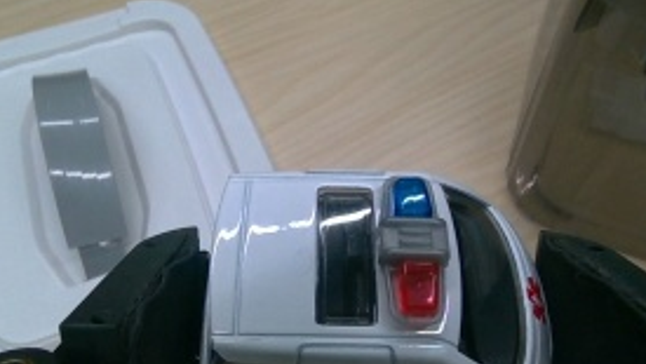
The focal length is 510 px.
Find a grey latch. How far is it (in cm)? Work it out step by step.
Location: (69, 123)
Edges: (50, 180), (111, 166)
Apparent size = √((111 − 50)² + (180 − 166)²) = 63 px
Actual size ≈ 2.5 cm
Depth = focal length × actual size ÷ apparent size = 510 × 2.5 ÷ 63 = 20.2 cm
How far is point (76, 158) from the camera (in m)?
0.212
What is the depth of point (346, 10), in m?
0.320
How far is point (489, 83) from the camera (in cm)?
28.7
